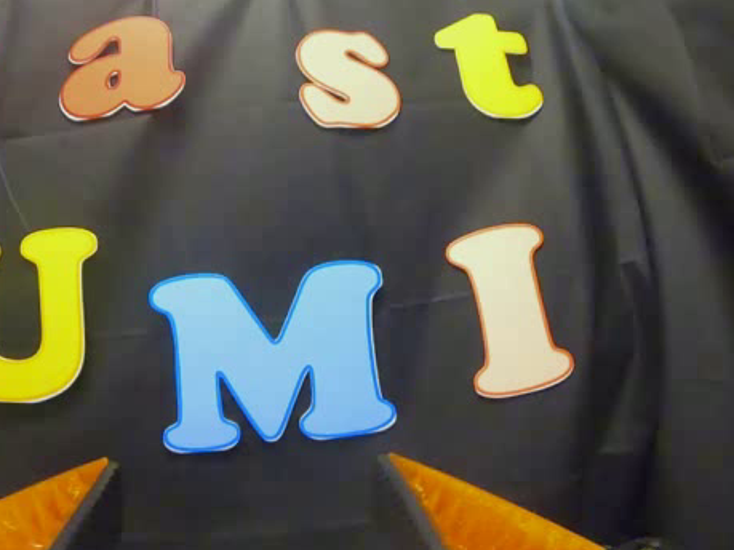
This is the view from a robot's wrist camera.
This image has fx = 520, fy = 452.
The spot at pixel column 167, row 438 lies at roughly 26.8 in from the camera.
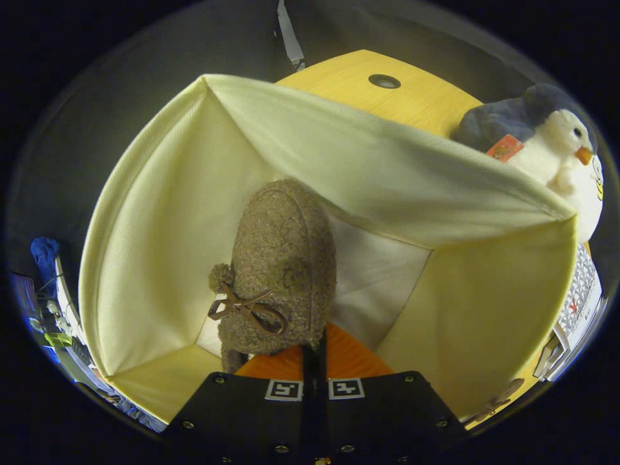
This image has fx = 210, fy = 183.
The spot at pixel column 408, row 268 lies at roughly 7.8 in from the camera.
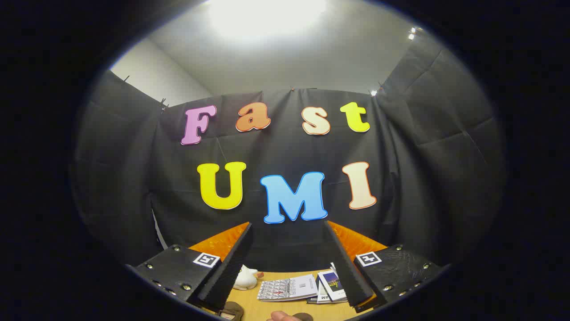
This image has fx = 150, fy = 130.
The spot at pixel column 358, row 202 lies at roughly 27.6 in from the camera.
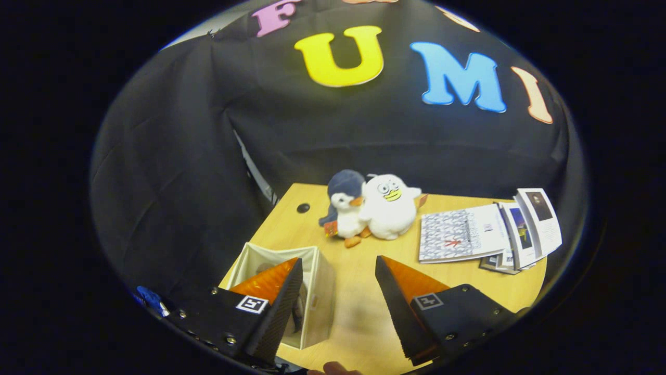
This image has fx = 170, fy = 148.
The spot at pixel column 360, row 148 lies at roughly 25.2 in from the camera.
